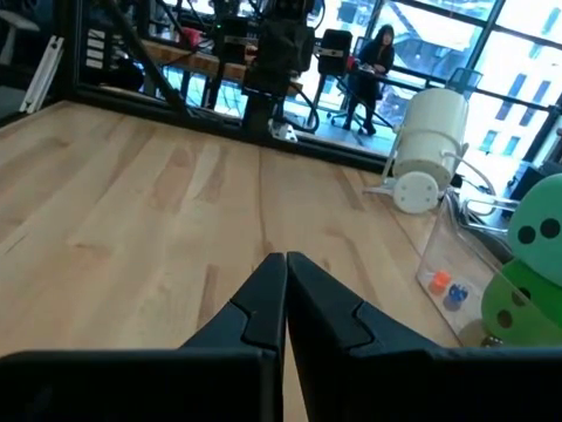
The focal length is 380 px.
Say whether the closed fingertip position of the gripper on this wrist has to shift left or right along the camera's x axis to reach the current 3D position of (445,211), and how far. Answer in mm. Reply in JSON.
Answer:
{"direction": "right", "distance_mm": 170}

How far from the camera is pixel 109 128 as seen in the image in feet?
2.011

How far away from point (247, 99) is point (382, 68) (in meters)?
3.847

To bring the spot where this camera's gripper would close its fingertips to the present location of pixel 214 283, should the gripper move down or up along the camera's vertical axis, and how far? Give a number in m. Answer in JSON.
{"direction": "down", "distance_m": 0.047}

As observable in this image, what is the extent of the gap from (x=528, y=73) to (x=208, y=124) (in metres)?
4.467

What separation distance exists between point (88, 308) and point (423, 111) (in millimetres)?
584

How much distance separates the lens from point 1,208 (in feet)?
1.147

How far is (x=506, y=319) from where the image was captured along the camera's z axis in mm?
371

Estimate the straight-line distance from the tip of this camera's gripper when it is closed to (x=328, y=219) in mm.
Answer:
426

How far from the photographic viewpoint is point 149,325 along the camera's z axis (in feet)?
0.917

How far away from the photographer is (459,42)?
13.223 feet

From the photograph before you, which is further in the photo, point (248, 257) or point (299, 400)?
point (248, 257)

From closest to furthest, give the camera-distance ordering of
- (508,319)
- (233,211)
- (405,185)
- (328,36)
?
(508,319) → (233,211) → (328,36) → (405,185)

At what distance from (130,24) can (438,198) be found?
59.5 cm

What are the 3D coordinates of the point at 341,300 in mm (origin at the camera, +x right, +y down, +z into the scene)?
(12, 18, 77)

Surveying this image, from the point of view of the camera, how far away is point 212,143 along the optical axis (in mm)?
685

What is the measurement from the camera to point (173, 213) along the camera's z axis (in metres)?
0.431

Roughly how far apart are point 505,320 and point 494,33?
451.1 centimetres

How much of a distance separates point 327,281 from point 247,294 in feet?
0.061

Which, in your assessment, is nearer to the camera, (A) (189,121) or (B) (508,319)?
(B) (508,319)

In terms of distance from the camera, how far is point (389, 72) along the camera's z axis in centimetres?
416.9

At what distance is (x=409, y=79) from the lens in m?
4.189

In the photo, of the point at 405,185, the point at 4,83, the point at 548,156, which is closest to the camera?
the point at 405,185

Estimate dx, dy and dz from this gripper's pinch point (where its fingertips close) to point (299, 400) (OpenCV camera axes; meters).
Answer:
(0.009, 0.111, 0.152)

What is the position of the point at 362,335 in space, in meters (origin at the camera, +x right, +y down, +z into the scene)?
(0.013, 0.021, 0.064)

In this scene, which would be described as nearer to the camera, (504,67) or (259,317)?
(259,317)

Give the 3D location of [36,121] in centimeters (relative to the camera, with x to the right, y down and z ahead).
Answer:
(-37.2, -13.7, 55.5)
